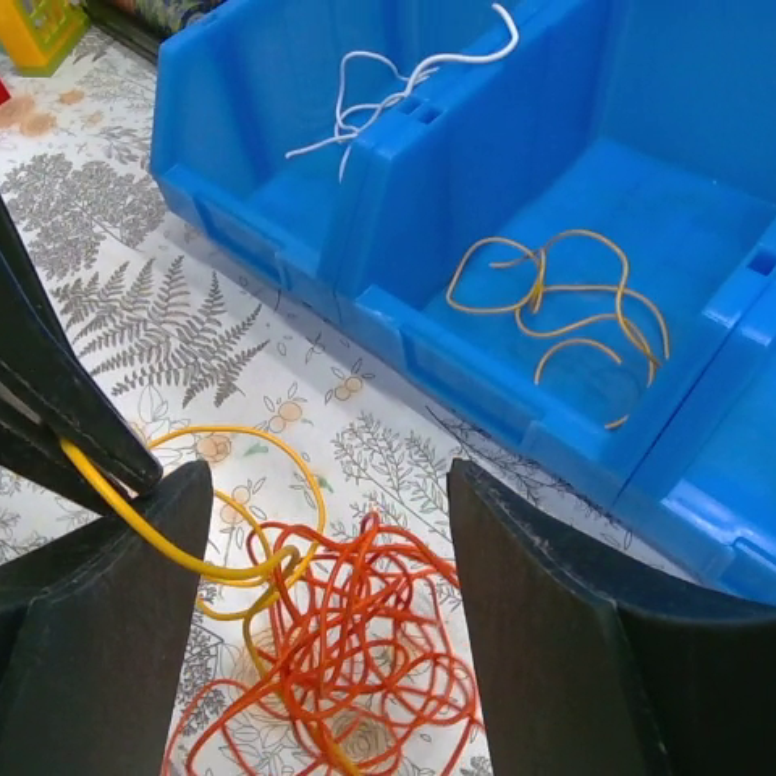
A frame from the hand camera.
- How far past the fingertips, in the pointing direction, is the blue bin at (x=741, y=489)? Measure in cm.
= 6.6
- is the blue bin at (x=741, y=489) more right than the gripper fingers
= yes
